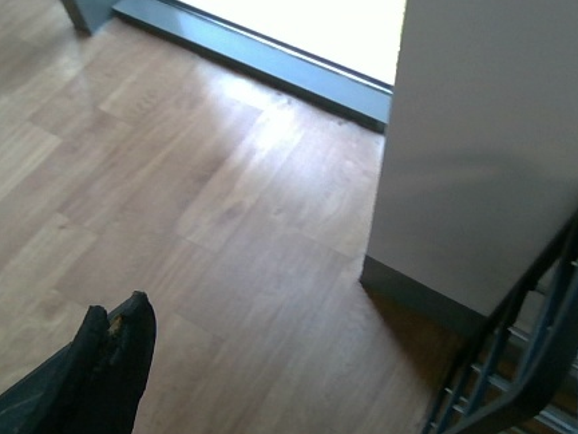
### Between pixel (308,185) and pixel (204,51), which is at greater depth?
pixel (204,51)

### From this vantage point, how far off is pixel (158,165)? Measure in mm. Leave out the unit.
1059

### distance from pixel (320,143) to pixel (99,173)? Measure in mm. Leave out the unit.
435

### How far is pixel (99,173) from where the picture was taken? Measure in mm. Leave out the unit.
1054

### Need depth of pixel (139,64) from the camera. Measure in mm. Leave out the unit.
1208

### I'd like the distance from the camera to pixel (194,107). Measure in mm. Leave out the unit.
1135

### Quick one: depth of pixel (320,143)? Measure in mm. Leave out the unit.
1068

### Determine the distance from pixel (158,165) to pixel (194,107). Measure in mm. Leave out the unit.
160

